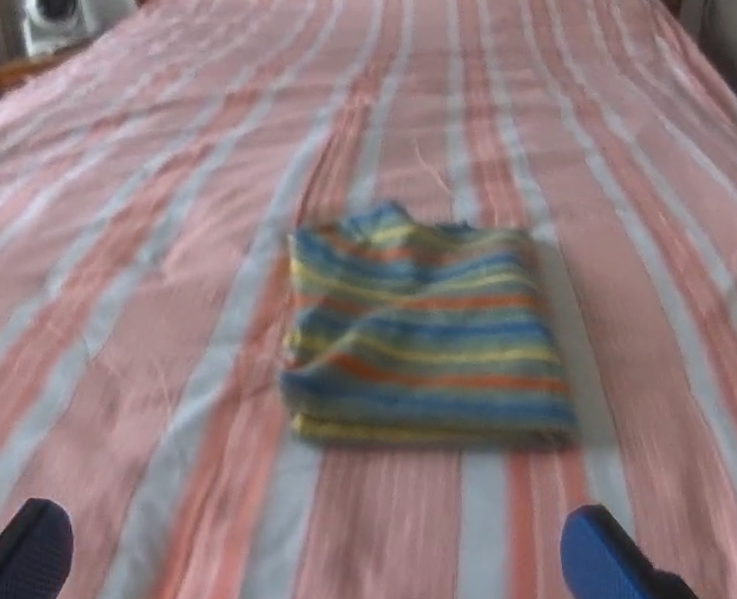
Taking the surface at (86, 304) as the reference, the surface at (261, 25) is farther away by 876 millimetres.
From the surface at (313, 128) to the surface at (486, 263) it is 399 millimetres.
Along the camera's viewing axis, the surface at (724, 257) is 535 millimetres out.
The camera is separated from the surface at (576, 473) by 325 millimetres.
A string stretched from the surface at (576, 473) to the surface at (214, 330) would measure 274 millimetres.
The surface at (313, 128) sits 754 millimetres from the camera.
